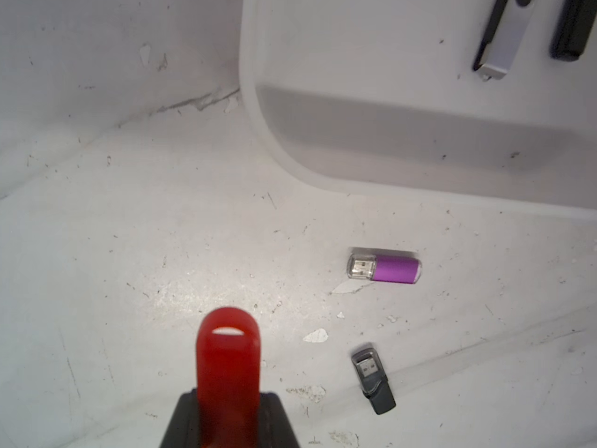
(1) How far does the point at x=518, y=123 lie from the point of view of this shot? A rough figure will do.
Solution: 0.24 m
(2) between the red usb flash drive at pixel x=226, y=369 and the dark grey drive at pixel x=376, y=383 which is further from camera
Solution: the dark grey drive
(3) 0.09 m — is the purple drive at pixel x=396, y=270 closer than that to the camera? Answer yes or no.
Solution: no
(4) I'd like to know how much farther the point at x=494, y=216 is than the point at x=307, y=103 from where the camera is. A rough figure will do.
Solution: 0.05 m
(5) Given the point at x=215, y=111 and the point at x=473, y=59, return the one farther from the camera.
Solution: the point at x=473, y=59
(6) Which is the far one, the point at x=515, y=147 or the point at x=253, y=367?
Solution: the point at x=515, y=147
